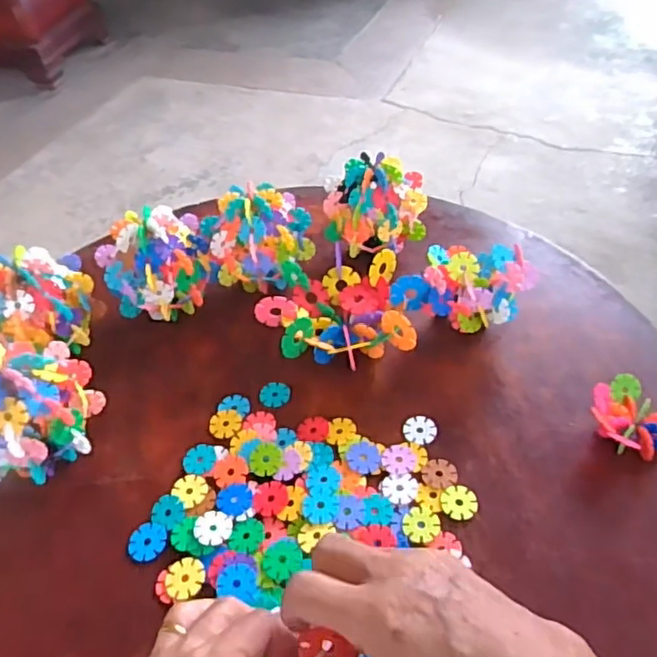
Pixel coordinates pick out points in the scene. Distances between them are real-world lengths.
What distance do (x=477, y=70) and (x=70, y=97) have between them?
1394 mm

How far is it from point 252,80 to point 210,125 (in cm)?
36.2

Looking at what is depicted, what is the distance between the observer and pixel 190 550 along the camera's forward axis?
0.53 meters

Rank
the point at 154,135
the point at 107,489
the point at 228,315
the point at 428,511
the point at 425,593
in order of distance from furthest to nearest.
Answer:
the point at 154,135 > the point at 228,315 > the point at 107,489 > the point at 428,511 > the point at 425,593

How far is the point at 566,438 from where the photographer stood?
0.57 meters

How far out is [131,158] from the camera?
1.92 m

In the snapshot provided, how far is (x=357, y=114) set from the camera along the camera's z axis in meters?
2.02

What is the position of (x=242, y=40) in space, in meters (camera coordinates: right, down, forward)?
(-0.335, -1.124, 2.402)

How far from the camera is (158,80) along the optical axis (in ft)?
6.95

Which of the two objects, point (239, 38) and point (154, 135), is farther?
point (239, 38)

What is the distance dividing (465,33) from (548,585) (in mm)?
2186

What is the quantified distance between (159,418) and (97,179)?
146.4 cm

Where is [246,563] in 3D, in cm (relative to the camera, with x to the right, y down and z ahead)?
(-6.6, 19.0, 51.2)

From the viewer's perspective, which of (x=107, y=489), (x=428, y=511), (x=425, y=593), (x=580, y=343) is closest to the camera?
(x=425, y=593)

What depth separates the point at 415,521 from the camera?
0.53 m

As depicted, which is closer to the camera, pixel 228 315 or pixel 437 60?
pixel 228 315

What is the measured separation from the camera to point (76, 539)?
1.827ft

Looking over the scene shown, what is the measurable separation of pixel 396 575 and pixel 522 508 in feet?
0.90

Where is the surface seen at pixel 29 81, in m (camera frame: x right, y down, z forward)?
(-1.035, -0.856, 2.160)

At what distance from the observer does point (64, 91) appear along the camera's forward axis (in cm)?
216.5

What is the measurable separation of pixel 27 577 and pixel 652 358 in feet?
2.01

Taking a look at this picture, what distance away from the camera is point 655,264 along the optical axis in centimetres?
142.2

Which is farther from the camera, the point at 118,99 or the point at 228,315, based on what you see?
the point at 118,99
